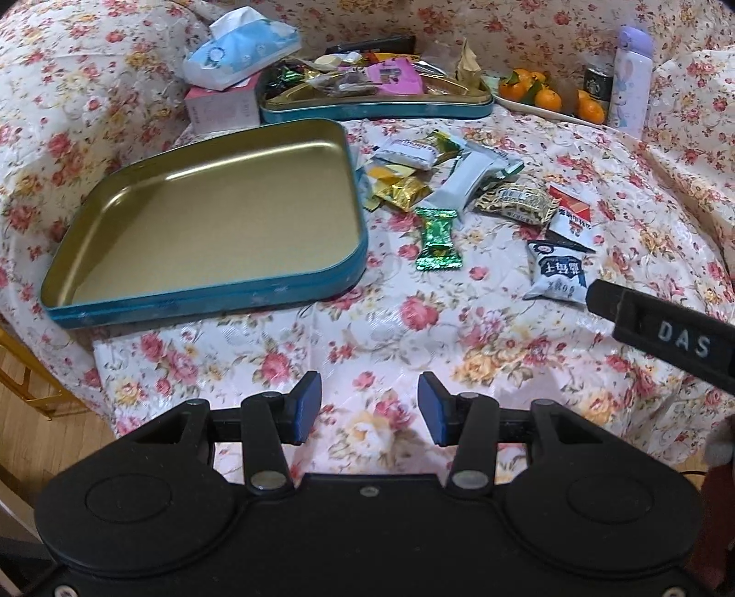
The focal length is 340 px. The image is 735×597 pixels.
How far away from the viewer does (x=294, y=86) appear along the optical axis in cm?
37.7

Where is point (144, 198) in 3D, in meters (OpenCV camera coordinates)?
(-0.260, -0.115, 0.317)

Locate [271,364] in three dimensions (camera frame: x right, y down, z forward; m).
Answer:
(-0.069, 0.046, 0.228)

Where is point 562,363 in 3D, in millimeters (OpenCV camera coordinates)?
(136, 46, 215)

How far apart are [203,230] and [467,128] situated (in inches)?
11.88

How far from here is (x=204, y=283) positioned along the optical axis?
0.249 meters

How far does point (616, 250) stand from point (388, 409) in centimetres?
24.5

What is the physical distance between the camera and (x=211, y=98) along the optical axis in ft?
1.125

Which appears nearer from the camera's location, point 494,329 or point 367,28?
point 494,329

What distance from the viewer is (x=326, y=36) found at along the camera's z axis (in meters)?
0.436

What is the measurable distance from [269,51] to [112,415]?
462 millimetres

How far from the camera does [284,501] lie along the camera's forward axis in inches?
2.13

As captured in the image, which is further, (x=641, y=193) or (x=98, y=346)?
(x=641, y=193)

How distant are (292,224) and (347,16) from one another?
39.3 cm

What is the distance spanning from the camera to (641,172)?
33.4cm

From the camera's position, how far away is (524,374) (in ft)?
0.695

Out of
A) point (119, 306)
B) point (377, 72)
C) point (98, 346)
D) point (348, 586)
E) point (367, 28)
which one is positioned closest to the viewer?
point (348, 586)

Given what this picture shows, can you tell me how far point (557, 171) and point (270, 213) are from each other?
0.999 ft

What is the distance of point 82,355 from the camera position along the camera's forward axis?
0.253 metres

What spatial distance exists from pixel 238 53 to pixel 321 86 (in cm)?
12.0

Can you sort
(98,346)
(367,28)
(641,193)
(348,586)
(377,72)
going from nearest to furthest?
(348,586)
(98,346)
(641,193)
(377,72)
(367,28)

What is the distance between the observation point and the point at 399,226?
0.275 metres

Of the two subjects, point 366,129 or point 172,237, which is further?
point 366,129
